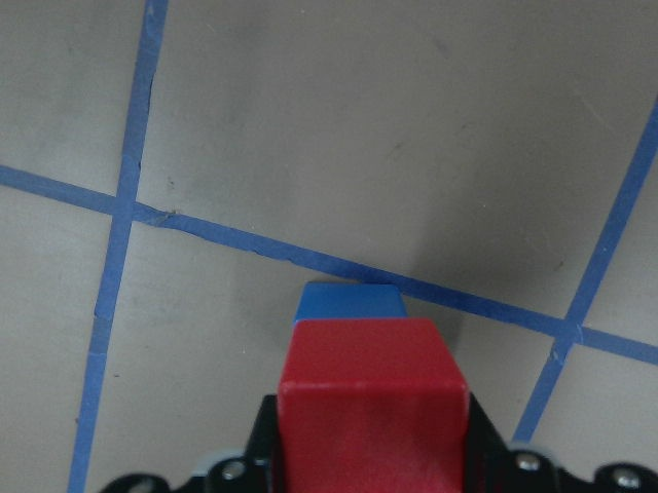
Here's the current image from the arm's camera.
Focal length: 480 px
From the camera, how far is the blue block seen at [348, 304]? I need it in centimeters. 21.8 cm
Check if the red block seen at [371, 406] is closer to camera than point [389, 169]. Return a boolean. true
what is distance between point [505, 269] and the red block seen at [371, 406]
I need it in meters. 0.142 m
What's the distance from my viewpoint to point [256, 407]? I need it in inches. 10.5 in
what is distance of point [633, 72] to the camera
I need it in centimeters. 21.8 cm
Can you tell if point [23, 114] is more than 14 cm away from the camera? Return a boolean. true
